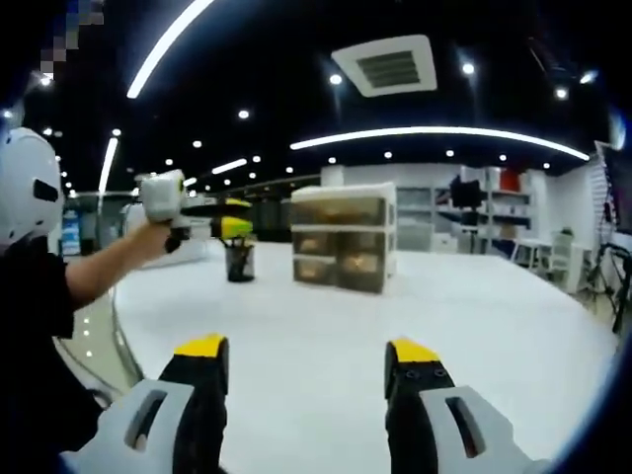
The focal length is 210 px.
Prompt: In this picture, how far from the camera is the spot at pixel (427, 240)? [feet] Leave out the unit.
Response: 6.1

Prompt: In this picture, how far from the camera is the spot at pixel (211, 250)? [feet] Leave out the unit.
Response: 3.8

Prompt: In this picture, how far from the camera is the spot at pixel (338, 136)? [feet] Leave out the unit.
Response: 11.9

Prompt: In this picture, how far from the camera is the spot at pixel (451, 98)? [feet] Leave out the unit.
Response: 6.6

